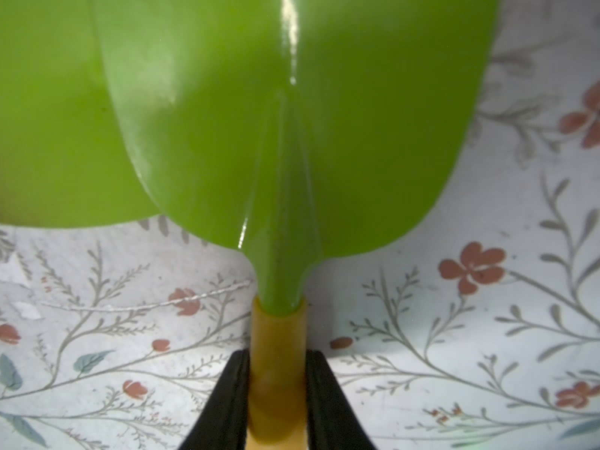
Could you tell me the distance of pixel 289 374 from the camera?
81 mm

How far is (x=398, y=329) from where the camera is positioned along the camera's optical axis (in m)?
0.100

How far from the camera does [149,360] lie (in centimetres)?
10.4

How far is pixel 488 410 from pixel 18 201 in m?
0.192

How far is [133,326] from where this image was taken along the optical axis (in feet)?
0.317

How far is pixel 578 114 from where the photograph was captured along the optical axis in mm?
72

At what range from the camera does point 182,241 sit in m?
0.082

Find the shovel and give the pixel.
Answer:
[281, 136]

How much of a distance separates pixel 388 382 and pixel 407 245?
0.060 metres

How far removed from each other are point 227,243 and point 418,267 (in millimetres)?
65

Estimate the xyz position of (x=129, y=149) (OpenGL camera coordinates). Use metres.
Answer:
(-0.045, 0.019, -0.063)

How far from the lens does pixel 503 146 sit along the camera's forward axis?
0.075 metres

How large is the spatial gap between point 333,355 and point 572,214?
3.50 inches

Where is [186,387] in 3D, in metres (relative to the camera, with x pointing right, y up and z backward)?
(-0.051, -0.068, -0.111)

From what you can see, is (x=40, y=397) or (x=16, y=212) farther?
(x=40, y=397)

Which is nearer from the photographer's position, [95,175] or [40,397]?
[95,175]

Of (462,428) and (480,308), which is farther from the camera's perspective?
(462,428)

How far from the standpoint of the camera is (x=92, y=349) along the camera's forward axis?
0.333 feet
